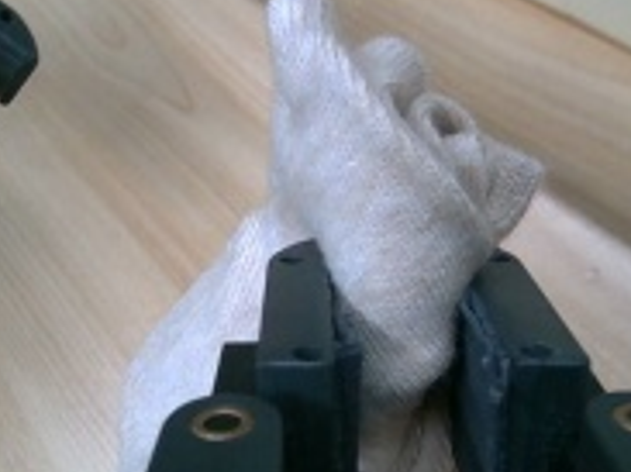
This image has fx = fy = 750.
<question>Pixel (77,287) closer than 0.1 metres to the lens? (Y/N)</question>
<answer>N.</answer>
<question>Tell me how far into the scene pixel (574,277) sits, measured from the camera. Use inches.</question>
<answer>7.1 inches.</answer>
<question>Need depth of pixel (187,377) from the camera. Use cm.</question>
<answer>10.3 centimetres.</answer>
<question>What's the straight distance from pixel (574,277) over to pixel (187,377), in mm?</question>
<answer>112 millimetres.</answer>
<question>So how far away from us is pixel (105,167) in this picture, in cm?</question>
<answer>25.5 centimetres.</answer>
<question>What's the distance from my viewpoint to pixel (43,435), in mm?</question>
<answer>222 millimetres.</answer>
